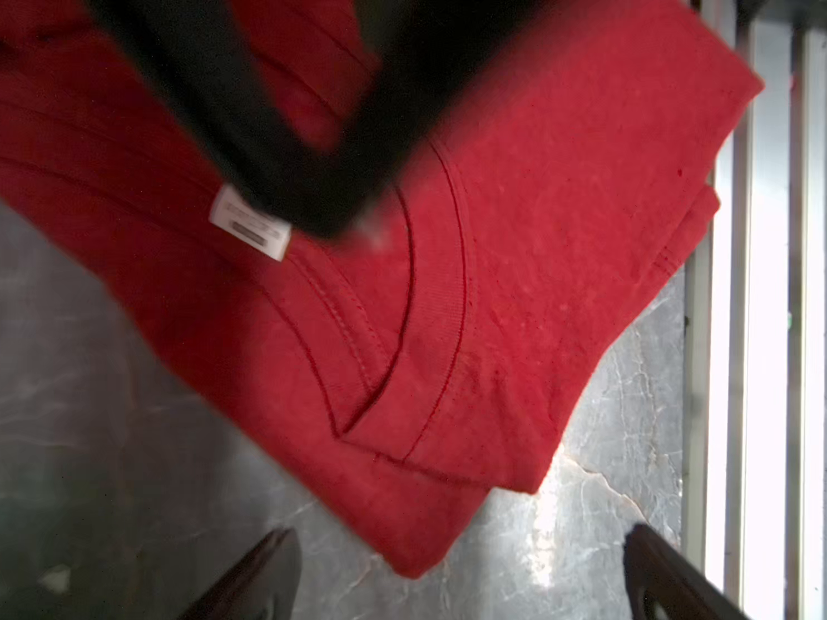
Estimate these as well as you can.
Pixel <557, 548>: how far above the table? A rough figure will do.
It's 0 millimetres up.
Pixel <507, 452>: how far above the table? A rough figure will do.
Its height is 17 millimetres.
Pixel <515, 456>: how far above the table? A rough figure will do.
Its height is 17 millimetres.
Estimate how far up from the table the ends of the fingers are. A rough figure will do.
The tips are 51 millimetres up.
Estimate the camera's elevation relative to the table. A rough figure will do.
It's 149 millimetres up.
